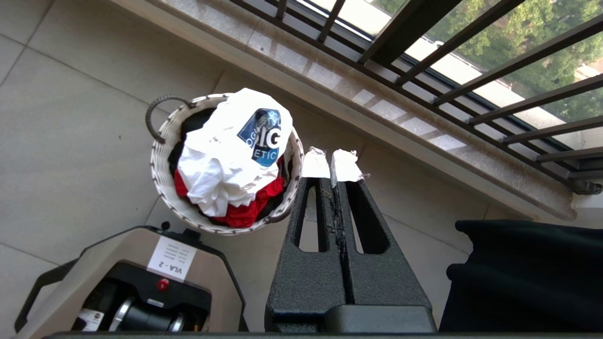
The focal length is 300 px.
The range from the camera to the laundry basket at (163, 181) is 798mm.
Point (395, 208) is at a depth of 1285mm.
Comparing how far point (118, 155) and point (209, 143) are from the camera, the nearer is point (209, 143).
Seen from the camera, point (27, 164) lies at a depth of 1049mm.
